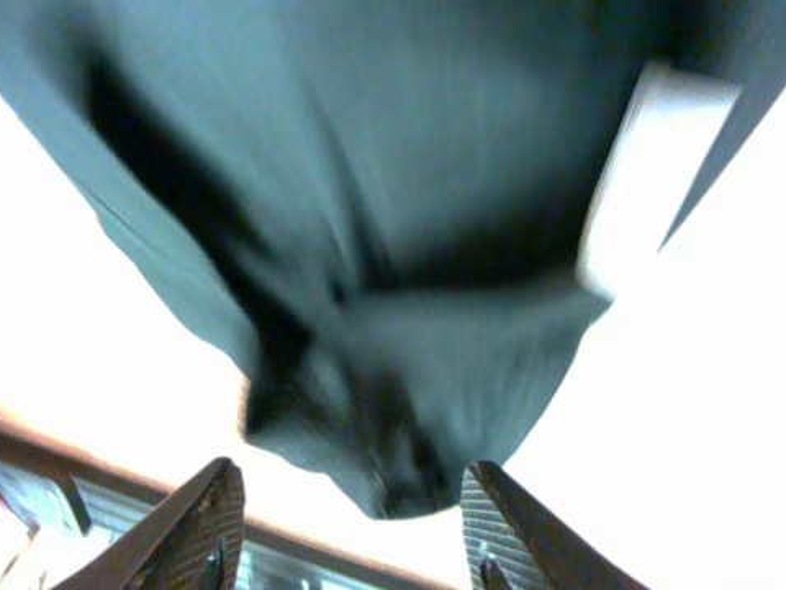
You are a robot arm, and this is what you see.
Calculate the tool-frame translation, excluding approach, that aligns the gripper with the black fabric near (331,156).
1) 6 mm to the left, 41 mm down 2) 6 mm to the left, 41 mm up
2) 6 mm to the left, 41 mm up

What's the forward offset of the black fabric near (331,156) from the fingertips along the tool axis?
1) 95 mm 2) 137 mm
1) 95 mm

